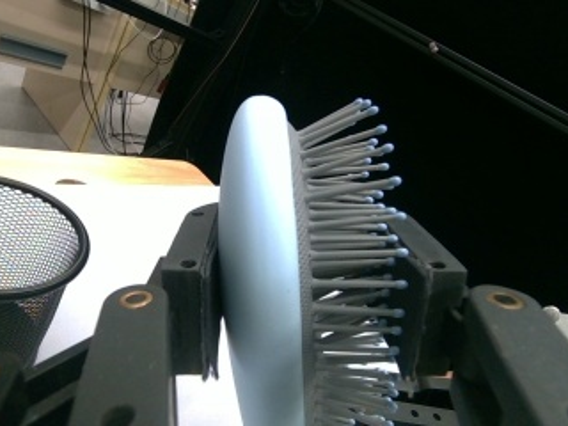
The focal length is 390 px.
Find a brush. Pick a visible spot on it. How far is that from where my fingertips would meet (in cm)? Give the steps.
Where the fingertips would meet: pixel (287, 238), depth ≈ 11.4 cm
Brush: pixel (309, 247), depth ≈ 8.7 cm
Forward = object depth - fingertip depth = 8.7 - 11.4 = -2.7 cm
Right of the fingertips ≈ 0.3 cm
Down from the fingertips ≈ 0.0 cm
Straight-line distance = √(forward² + right² + down²) = √((-2.7)² + 0.3² + 0.0²) = 2.7 cm
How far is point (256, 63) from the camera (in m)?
1.452
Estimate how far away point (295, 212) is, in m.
0.083
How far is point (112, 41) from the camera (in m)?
1.425
